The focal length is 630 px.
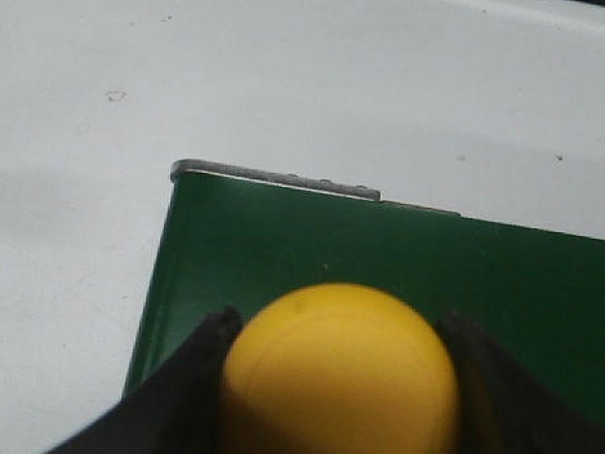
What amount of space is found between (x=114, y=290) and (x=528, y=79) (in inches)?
9.84

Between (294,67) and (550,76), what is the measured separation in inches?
5.79

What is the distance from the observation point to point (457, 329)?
0.342 feet

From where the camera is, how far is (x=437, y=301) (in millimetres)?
236

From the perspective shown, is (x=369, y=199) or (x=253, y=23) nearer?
(x=369, y=199)

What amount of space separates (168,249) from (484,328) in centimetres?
12.1

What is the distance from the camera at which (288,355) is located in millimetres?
96

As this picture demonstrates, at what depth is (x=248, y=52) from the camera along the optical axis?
346 millimetres

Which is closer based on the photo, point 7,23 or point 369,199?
point 369,199

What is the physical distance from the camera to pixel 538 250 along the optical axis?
0.246m

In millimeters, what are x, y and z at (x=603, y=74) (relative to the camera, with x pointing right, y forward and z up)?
(175, 362, 89)

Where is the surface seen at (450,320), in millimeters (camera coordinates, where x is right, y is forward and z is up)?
(26, 111, -16)

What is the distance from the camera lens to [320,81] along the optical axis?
344 mm

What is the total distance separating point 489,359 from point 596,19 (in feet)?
1.150

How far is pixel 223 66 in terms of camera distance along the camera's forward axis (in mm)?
341

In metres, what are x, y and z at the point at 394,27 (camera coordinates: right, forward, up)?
(0.052, 0.360, 0.114)

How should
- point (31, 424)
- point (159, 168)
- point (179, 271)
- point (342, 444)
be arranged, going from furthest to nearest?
point (159, 168) > point (31, 424) > point (179, 271) > point (342, 444)

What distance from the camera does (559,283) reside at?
0.243 meters

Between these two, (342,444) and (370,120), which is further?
(370,120)

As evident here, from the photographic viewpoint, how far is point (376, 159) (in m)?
0.332

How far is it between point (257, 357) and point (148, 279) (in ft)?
0.702

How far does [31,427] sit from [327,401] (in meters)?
0.224

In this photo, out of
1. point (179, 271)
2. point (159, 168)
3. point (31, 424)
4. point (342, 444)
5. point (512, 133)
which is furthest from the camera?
point (512, 133)
